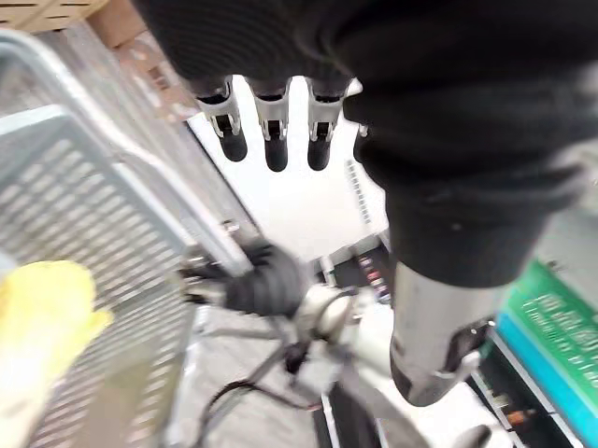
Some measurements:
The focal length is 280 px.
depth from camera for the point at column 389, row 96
Its depth is about 6.3 centimetres.
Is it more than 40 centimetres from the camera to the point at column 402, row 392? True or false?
false
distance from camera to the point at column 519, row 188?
Estimated at 7.2 centimetres.
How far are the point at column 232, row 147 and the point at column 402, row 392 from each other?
I'd say 18.5 centimetres.
